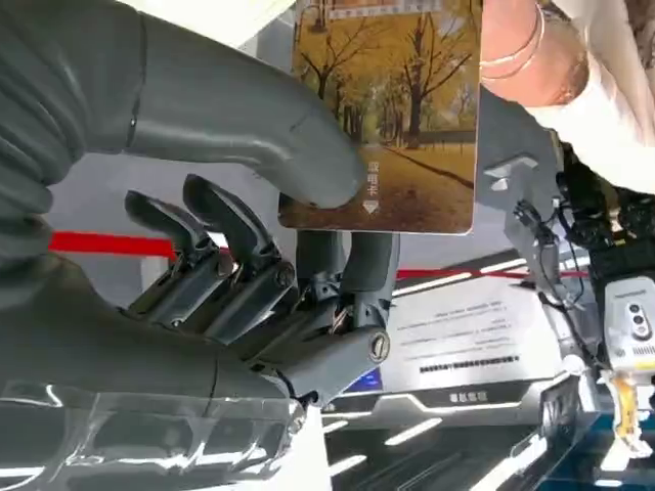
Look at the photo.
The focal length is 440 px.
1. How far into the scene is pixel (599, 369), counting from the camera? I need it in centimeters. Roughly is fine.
About 159 cm.
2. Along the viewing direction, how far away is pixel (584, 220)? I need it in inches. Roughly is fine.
About 62 in.
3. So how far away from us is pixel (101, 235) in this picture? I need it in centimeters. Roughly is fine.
About 110 cm.
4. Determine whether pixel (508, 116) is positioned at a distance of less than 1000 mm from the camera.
No.
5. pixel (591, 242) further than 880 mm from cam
Yes.
